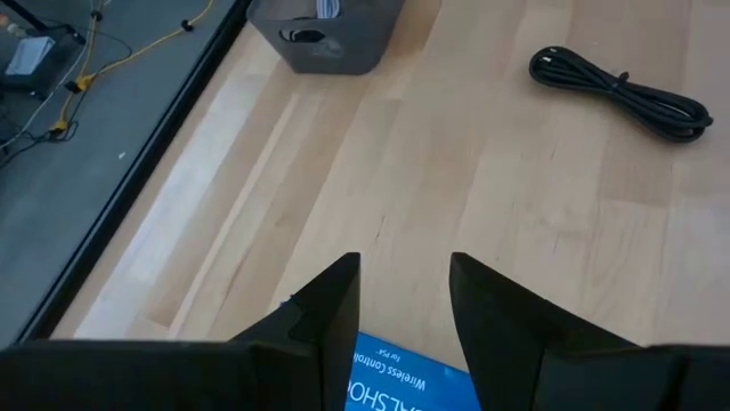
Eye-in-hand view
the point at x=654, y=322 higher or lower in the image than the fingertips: Lower.
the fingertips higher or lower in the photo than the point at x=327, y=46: Lower.
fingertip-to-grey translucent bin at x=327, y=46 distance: 35.7 centimetres.
